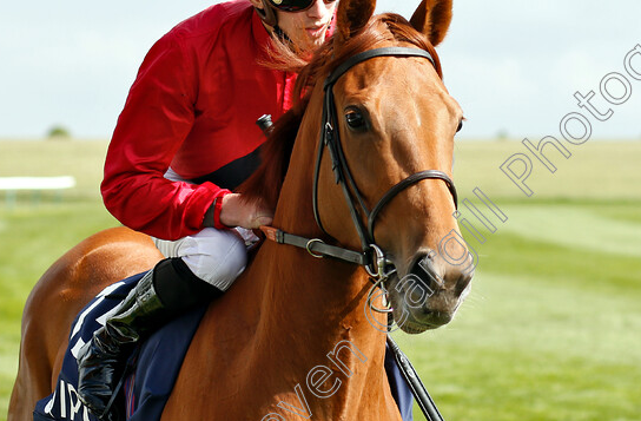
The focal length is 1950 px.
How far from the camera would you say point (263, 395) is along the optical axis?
569 centimetres

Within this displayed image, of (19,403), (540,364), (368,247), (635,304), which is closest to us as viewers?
(368,247)

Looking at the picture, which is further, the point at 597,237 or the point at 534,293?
the point at 597,237

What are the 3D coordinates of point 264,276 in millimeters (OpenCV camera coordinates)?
(-171, 202, 5968)

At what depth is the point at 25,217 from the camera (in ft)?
160

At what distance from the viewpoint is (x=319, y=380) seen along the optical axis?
224 inches

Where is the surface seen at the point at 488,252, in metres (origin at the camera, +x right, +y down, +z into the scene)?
(3.37, 0.85, 39.01)

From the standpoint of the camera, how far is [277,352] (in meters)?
5.74

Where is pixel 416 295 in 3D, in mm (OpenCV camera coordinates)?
(228, 201, 4614)

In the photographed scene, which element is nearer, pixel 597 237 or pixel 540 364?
pixel 540 364

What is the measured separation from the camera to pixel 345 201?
5196 millimetres

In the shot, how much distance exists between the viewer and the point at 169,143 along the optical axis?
6.44 meters

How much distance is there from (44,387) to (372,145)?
3.98 m

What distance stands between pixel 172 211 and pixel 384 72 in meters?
1.23

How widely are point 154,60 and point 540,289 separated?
83.9ft

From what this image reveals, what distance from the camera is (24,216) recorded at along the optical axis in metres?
50.0

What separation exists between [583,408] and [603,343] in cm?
558

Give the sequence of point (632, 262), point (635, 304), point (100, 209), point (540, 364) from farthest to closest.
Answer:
point (100, 209) → point (632, 262) → point (635, 304) → point (540, 364)

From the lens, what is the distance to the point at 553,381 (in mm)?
20730

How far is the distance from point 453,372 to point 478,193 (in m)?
14.8

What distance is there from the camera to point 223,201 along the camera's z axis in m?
6.09

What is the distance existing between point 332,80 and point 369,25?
8.3 inches
